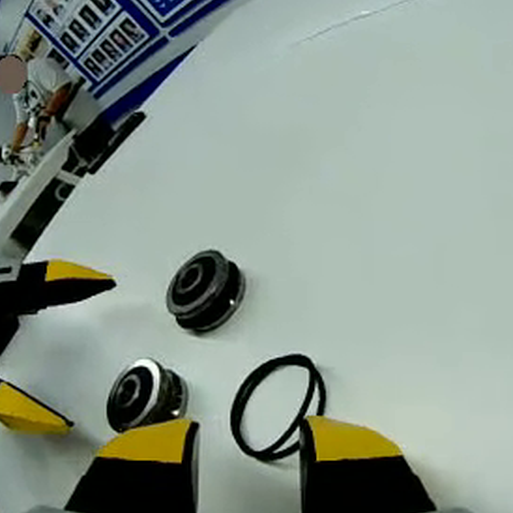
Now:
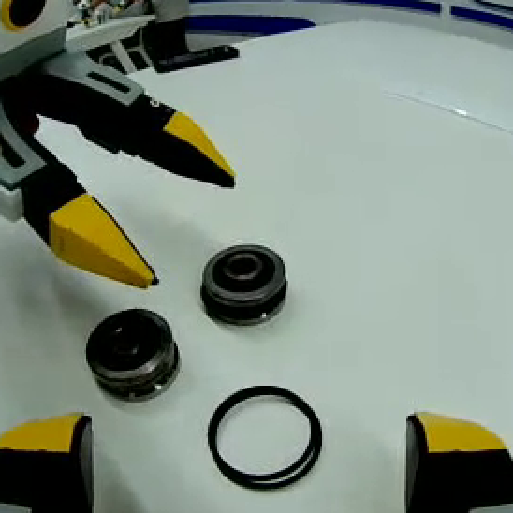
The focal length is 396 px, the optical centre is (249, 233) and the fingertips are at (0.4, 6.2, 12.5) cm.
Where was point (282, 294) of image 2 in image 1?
[235, 279]
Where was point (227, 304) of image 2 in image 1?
[193, 315]
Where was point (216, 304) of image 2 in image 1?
[186, 321]
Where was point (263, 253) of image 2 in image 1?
[201, 257]
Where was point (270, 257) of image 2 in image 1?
[208, 256]
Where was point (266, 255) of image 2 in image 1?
[204, 257]
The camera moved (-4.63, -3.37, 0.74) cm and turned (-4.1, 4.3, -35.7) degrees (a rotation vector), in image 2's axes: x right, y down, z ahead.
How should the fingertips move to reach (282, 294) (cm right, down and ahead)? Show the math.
Same point in image 1: (235, 279)
Lens distortion: small
Corrected for the turn = (235, 279) rotated by (4.1, -4.3, 35.7) degrees = (191, 227)
Parallax in x = 191 - 282 = -91 px
Pixels from centre = 191 - 249 = -58 px
Depth = (focal length × move right - pixels from centre × move ahead) / parallax = (396 × (-4.63) - (-58) × 0.74) / (-91) = (-1833.48 - (-42.92)) / (-91) = -1790.56 / (-91) = 19.7 cm
Right of the camera = (x - centre x) × depth / focal length = (282 - 249) × 19.7 / 396 = 1.6 cm
Down from the camera = (y - centre y) × depth / focal length = (294 - 233) × 19.7 / 396 = 3.0 cm
From the fingertips = (right, down, depth) - fingertips = (1.6, 3.0, 19.7) - (0.4, 6.2, 12.5) = (1.2, -3.2, 7.2) cm
Would closing now pinch that exact spot? no
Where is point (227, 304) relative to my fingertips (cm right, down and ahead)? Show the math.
Same point in image 1: (193, 315)
Lens distortion: small
Corrected for the turn = (193, 315) rotated by (4.1, -4.3, 35.7) degrees = (135, 231)
Parallax in x = 135 - 227 = -92 px
Pixels from centre = 135 - 249 = -114 px
Depth = (focal length × move right - pixels from centre × move ahead) / parallax = (396 × (-4.63) - (-114) × 0.74) / (-92) = (-1833.48 - (-84.36)) / (-92) = -1749.12 / (-92) = 19.0 cm
Right of the camera = (x - centre x) × depth / focal length = (227 - 249) × 19.0 / 396 = -1.1 cm
Down from the camera = (y - centre y) × depth / focal length = (304 - 233) × 19.0 / 396 = 3.4 cm
From the fingertips = (right, down, depth) - fingertips = (-1.1, 3.4, 19.0) - (0.4, 6.2, 12.5) = (-1.5, -2.8, 6.5) cm
Would closing now pinch that exact spot? no
